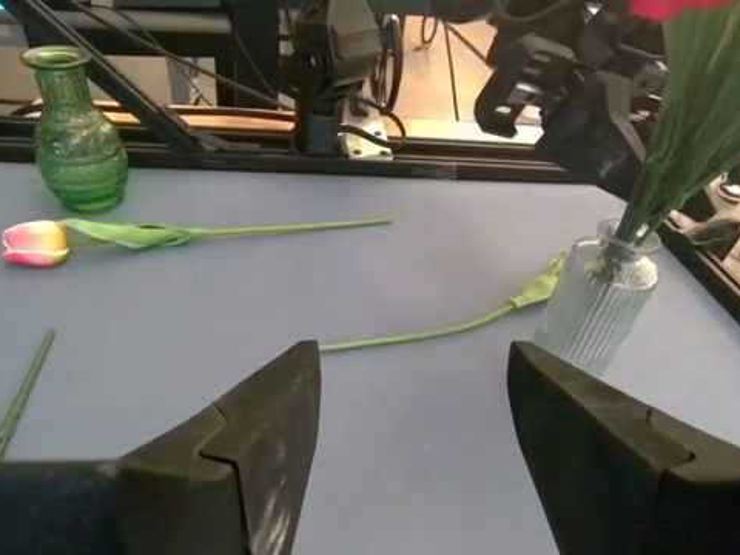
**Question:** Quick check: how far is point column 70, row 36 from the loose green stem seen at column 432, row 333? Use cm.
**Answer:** 42.0 centimetres

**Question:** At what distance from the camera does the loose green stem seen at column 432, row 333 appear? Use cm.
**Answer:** 38.6 centimetres

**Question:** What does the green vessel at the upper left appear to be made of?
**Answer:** It appears to be made of translucent green glass.

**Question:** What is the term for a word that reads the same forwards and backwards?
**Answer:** Such a word is called a palindrome.

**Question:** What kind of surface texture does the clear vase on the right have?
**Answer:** Vertical ribs

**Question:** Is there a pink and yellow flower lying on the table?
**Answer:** Yes, on the left.

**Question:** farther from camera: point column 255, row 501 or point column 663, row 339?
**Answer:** point column 663, row 339

